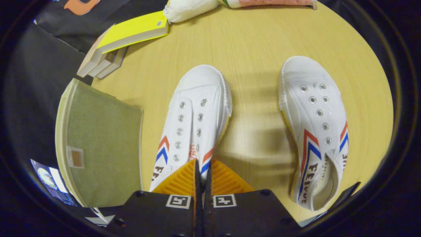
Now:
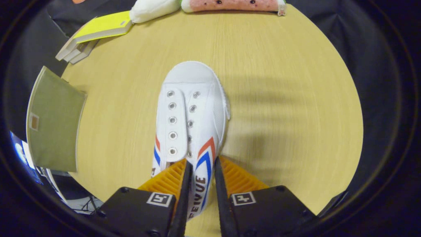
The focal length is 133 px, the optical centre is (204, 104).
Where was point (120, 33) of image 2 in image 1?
[160, 35]
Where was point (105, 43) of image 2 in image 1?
[140, 49]
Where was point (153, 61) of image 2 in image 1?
[238, 59]
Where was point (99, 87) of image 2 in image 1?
[163, 96]
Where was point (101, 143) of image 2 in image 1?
hidden
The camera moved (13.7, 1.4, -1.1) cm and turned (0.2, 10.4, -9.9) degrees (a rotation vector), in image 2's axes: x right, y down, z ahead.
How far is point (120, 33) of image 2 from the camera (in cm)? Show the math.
Same point in image 1: (160, 35)
Lens distortion: too large to triangulate
Depth by eye ≈ 31.9 cm
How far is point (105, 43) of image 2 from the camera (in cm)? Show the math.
Same point in image 1: (140, 49)
Lens distortion: too large to triangulate
Depth by eye ≈ 34.2 cm
